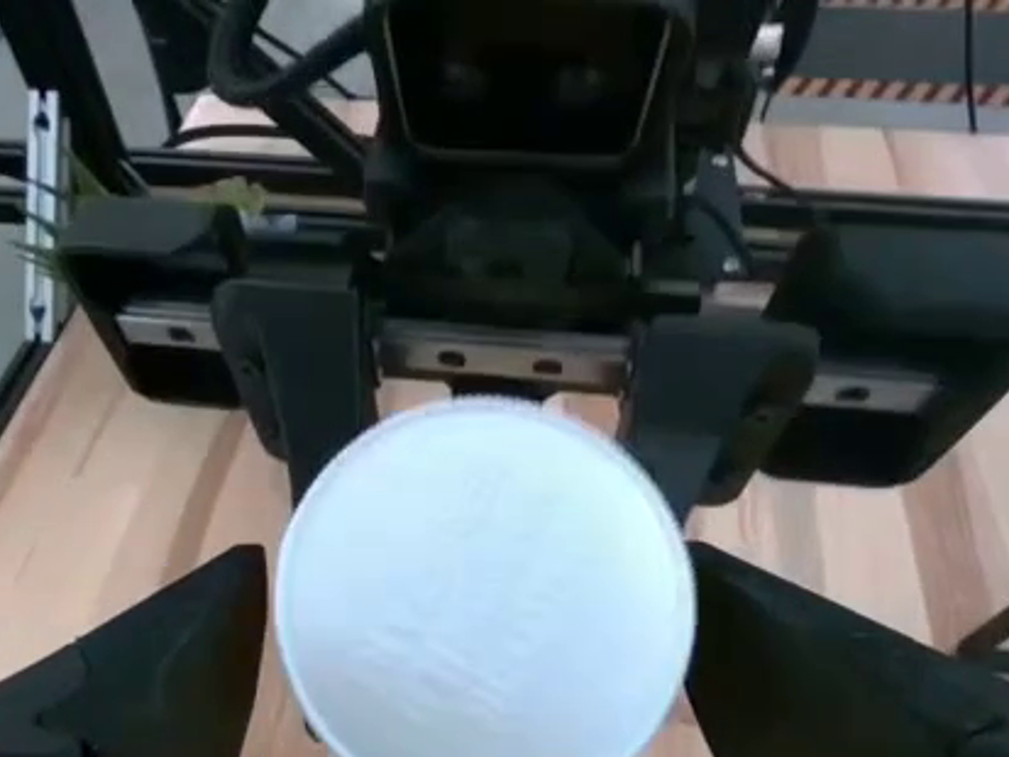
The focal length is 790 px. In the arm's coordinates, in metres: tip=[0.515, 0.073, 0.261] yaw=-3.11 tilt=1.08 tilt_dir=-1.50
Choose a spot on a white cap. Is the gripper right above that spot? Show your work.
White cap: pixel (487, 582)
Going straight down, the gripper lands at: (473, 578)
Offset right in the image ≈ 0.001 m
Offset up in the image ≈ -0.013 m
Image right, in the arm's axes = (cos(yaw), sin(yaw)) = (cos(-3.11), sin(-3.11)) = (-1.000, -0.032)
Image up, in the arm's axes = (-sin(yaw), cos(yaw)) = (0.032, -1.000)
Move = offset right × image right + offset up × image up = 0.001 × (-1.000, -0.032) + (-0.013) × (0.032, -1.000) = (-0.001, 0.013) m
Target = tip + move = (0.515, 0.073) + (-0.001, 0.013) = (0.514, 0.086) m
Distance to move = √((-0.001)² + 0.013²) = 0.013 m
Lined up (within 0.02 m)? 0.013 < 0.02, so yes
